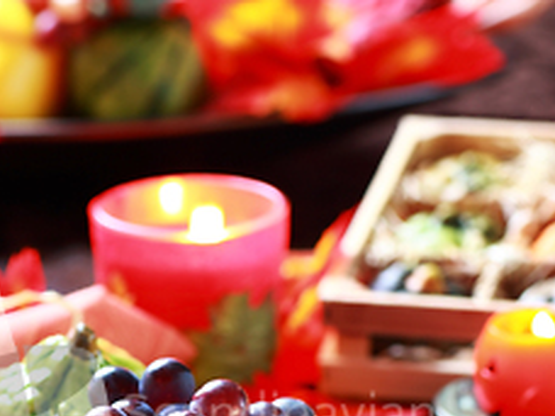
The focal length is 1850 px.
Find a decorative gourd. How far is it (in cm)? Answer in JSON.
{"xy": [135, 71], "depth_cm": 108.5}
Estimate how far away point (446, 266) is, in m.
0.843
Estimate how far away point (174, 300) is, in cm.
79.4
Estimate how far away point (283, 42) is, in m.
1.121
